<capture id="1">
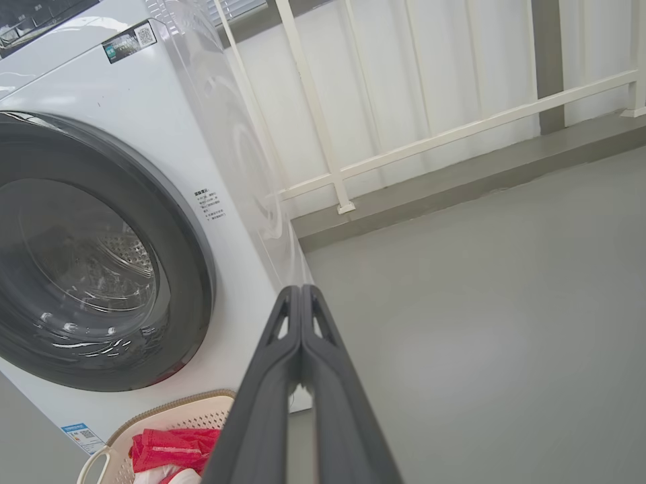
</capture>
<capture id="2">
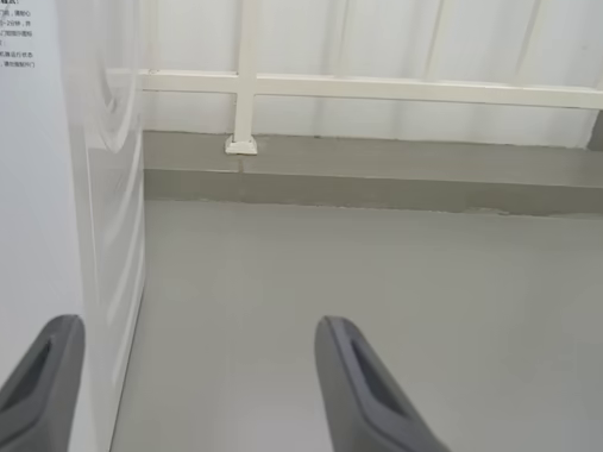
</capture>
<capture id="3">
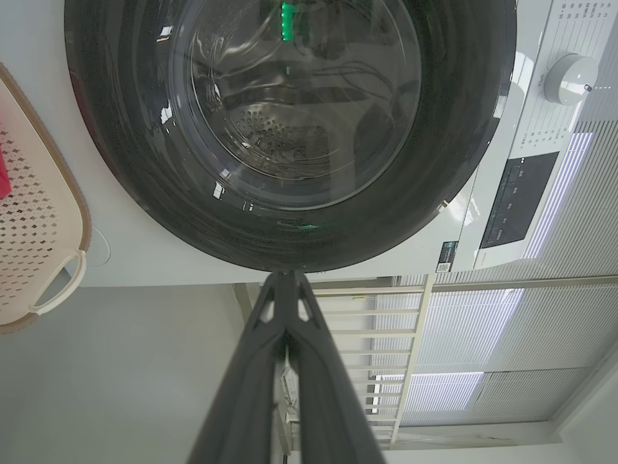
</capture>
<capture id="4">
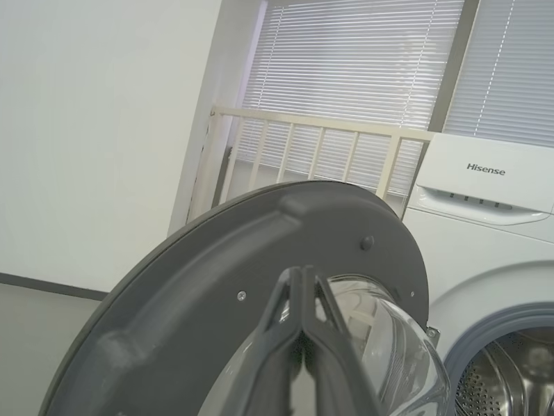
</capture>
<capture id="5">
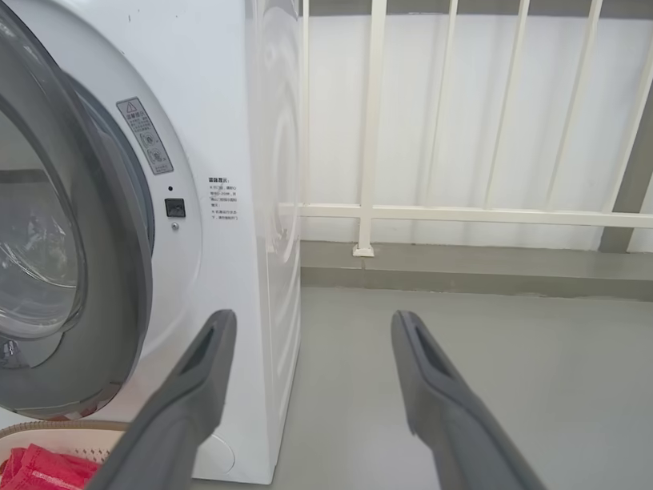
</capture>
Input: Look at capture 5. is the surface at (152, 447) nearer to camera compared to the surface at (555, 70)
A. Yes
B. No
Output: A.
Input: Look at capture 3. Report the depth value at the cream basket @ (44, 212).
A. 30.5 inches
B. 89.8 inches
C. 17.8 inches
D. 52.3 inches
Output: C.
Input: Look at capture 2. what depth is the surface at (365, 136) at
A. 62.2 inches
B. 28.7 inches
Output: A.
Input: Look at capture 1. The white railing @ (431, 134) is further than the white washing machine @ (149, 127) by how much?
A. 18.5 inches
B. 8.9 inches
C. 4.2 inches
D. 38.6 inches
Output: D.
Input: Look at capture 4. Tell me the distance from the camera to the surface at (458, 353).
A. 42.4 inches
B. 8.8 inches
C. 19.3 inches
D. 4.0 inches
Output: C.
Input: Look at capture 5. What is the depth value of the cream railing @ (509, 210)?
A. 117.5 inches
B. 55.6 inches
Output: B.
